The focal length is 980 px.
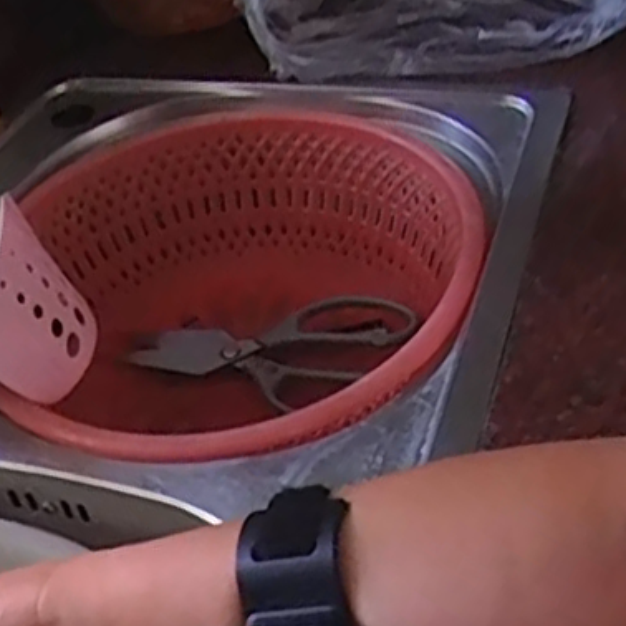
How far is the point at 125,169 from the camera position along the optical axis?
68.6cm

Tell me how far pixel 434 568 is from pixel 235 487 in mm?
149

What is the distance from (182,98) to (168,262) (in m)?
0.120

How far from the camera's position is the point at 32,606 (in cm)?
33.8

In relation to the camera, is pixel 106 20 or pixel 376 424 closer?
pixel 376 424

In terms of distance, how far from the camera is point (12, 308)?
18.33 inches

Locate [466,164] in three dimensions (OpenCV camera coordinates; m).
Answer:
(0.098, -0.095, 0.630)

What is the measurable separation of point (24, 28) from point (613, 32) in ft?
1.568

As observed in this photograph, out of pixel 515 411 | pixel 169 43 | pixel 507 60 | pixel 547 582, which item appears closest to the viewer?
pixel 547 582

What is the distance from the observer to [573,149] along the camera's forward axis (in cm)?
59.7

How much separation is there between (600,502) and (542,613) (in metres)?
0.039

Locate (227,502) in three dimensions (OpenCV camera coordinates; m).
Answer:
(-0.038, 0.085, 0.438)

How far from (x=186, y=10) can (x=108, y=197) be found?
183 mm

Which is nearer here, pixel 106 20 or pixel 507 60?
pixel 507 60

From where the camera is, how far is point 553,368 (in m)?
0.452

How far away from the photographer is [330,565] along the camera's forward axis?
31.8 cm

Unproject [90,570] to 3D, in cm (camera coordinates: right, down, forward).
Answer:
(-7.9, 9.1, 34.4)

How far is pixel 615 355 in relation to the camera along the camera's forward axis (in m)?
0.456

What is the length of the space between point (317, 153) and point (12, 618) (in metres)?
0.435

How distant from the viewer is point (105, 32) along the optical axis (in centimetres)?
81.7

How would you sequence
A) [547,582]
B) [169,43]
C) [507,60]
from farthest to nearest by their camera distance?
[169,43], [507,60], [547,582]

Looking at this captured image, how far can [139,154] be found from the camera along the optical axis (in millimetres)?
689

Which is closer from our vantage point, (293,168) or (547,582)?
(547,582)
